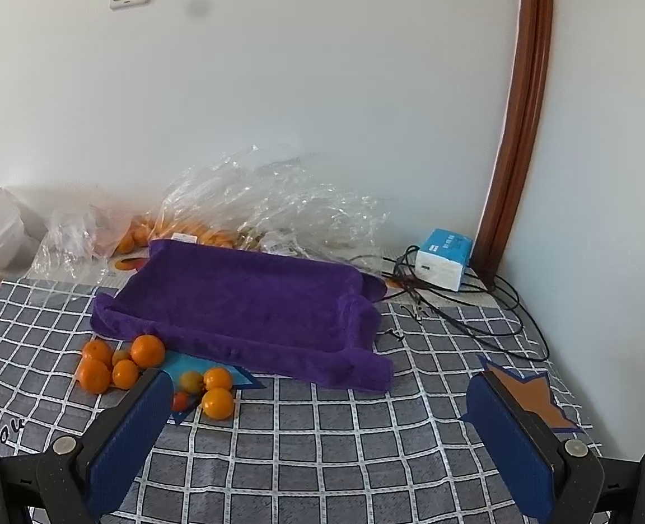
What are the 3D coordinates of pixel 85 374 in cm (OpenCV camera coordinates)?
(-26.5, 12.4, 30.5)

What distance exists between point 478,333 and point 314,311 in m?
0.262

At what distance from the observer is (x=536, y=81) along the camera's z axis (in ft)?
1.739

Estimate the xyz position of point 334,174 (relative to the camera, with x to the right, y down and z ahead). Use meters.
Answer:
(0.024, -0.172, 0.666)

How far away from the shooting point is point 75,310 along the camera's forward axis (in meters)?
0.421

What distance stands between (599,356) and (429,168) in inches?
19.17

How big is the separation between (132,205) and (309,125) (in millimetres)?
407

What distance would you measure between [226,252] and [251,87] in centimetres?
31.1

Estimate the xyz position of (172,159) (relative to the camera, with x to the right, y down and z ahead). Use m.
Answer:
(-0.298, -0.207, 0.621)

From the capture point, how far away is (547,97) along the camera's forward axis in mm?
527

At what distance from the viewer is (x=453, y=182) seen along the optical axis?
2.267 feet

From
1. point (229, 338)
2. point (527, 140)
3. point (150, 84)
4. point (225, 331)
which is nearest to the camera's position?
point (229, 338)

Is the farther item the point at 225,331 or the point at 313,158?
the point at 313,158

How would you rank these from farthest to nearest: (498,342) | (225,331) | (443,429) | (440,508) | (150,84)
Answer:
1. (150,84)
2. (498,342)
3. (225,331)
4. (443,429)
5. (440,508)

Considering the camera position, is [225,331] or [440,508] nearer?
[440,508]

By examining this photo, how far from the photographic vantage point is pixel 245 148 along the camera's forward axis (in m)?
0.626

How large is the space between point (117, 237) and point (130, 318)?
0.220m

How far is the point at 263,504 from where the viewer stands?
24.7 centimetres

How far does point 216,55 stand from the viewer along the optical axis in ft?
1.754

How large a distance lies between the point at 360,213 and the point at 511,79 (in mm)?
458

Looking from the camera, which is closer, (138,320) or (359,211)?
(138,320)

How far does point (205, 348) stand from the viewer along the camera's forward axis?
388 mm

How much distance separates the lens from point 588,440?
315mm
